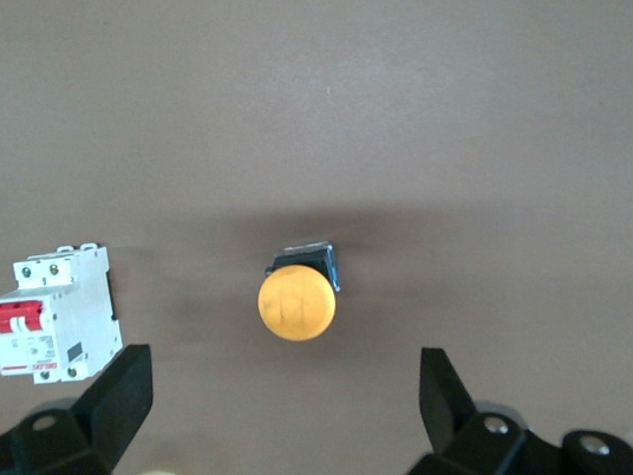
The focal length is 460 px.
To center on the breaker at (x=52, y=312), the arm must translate left.
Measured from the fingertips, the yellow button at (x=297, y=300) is 2.7 in away.
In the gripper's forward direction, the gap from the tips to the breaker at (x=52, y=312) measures 3.5 in.
